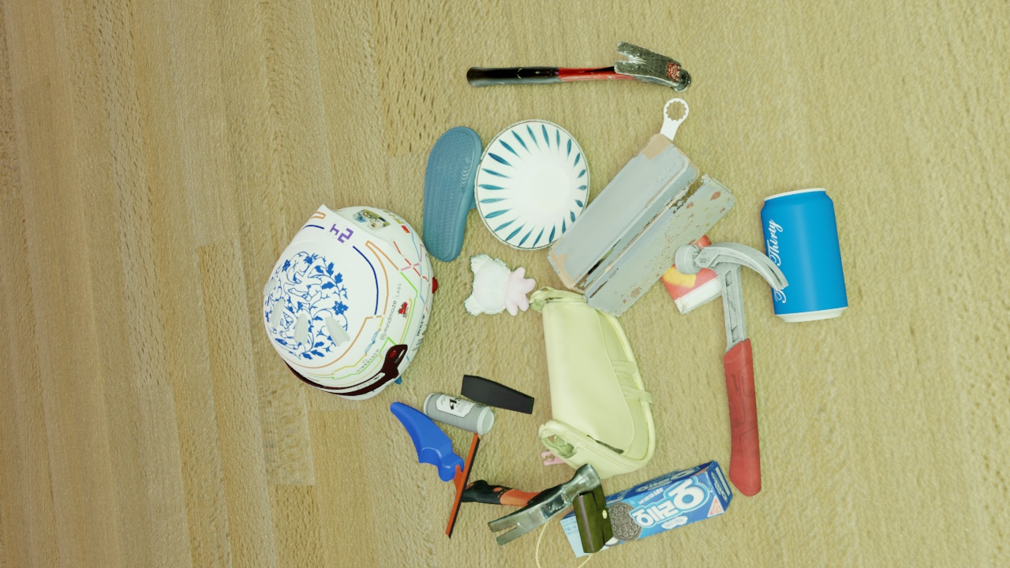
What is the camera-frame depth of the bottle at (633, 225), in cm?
96.5
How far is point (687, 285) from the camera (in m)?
0.910
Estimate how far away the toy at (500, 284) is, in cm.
106.7
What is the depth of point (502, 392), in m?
1.088
